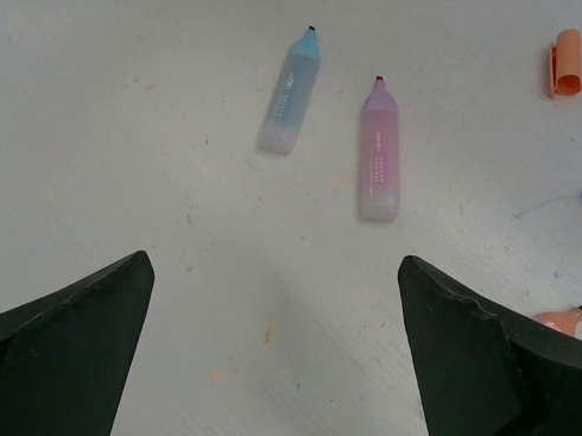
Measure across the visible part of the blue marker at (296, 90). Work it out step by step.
Real size ≈ 2.3 cm
Opposite edges: (277, 84), (309, 95)
Apparent size = √((309 - 277)² + (95 - 84)²) = 34 px
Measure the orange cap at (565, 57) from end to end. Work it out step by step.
Real size ≈ 4.3 cm
Opposite edges: (565, 30), (565, 95)
Apparent size = 95 - 30 = 65 px
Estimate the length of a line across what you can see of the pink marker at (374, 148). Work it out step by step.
Real size ≈ 2.3 cm
Opposite edges: (362, 148), (398, 148)
Apparent size = 398 - 362 = 36 px
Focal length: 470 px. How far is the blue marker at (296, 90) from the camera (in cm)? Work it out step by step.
Distance from the camera = focal length · real size / apparent size = 470 · 2.3 / 34 = 31.8 cm
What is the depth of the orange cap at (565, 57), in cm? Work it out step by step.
Distance from the camera = focal length · real size / apparent size = 470 · 4.3 / 65 = 31.1 cm
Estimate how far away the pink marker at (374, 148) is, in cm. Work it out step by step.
Distance from the camera = focal length · real size / apparent size = 470 · 2.3 / 36 = 30.0 cm
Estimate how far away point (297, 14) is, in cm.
35.6
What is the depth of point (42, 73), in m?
0.36
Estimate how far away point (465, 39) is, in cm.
33.5
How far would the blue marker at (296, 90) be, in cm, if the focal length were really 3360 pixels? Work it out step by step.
Distance from the camera = focal length · real size / apparent size = 3360 · 2.3 / 34 = 227.3 cm
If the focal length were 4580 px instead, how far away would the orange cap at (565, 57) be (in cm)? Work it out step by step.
Distance from the camera = focal length · real size / apparent size = 4580 · 4.3 / 65 = 303.0 cm
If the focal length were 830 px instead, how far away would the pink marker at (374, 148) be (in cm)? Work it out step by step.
Distance from the camera = focal length · real size / apparent size = 830 · 2.3 / 36 = 53.0 cm
